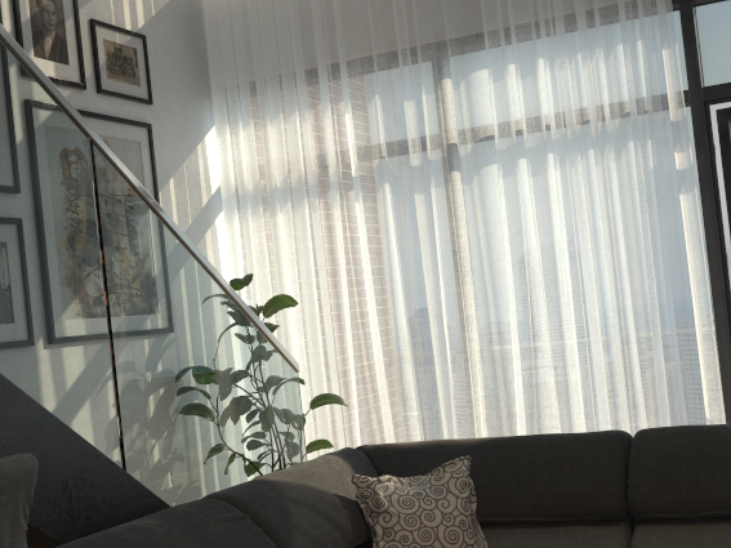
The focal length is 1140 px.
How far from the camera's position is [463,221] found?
213 inches

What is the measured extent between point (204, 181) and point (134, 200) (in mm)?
2581

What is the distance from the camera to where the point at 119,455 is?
9.99 ft

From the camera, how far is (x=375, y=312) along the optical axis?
17.9 feet

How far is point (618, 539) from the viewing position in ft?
10.9

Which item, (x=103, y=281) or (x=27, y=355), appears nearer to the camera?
(x=27, y=355)

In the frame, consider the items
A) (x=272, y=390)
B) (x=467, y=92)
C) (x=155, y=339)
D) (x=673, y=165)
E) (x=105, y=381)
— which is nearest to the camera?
(x=105, y=381)

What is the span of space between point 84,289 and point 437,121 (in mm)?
2686

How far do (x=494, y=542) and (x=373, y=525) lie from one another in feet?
1.29

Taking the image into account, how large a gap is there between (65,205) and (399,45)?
9.06 ft

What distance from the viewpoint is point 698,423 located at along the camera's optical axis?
4.96m

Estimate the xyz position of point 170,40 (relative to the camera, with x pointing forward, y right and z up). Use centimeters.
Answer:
(568, -96, 115)

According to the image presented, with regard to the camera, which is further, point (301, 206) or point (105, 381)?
point (301, 206)

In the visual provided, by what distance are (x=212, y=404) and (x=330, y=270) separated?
7.30 ft

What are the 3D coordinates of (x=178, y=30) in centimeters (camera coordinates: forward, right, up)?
(575, -94, 122)

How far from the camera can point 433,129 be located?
534 cm

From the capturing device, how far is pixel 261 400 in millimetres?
3766

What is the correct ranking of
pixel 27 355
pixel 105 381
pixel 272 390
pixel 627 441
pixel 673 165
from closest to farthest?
1. pixel 27 355
2. pixel 105 381
3. pixel 627 441
4. pixel 272 390
5. pixel 673 165

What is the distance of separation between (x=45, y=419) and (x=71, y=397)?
17cm

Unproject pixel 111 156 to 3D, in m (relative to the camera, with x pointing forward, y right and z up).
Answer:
(3.16, -0.70, 0.32)

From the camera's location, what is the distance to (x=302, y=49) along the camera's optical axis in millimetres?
5655

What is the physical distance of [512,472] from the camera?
11.6 feet

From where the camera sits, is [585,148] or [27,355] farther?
[585,148]
